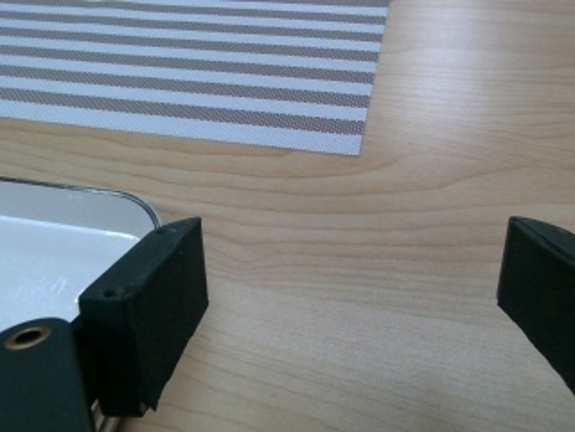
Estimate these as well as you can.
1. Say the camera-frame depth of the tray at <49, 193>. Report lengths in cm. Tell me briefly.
16.9 centimeters, roughly.
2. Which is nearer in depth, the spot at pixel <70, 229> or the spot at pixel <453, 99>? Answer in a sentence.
That would be the spot at pixel <70, 229>.
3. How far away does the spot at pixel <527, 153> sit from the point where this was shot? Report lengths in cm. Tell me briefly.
18.4 centimeters, roughly.
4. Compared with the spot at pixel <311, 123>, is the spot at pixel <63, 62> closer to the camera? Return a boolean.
False
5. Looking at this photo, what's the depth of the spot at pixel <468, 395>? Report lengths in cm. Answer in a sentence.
Its depth is about 12.7 centimeters.
